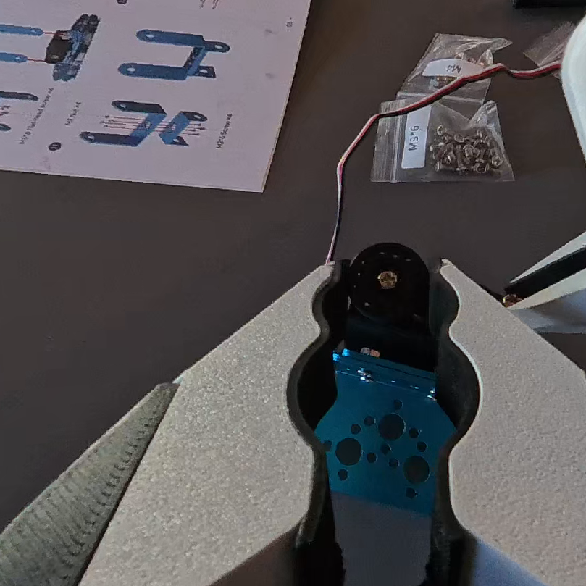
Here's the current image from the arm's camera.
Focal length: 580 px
| camera-to-point (431,194) distance | 23.9 centimetres |
| point-to-point distance point (430,469)–point (157,319) | 11.1 centimetres |
| real distance point (259,521) to point (116,165) | 22.2 centimetres |
| camera range to point (116,165) | 26.8 centimetres |
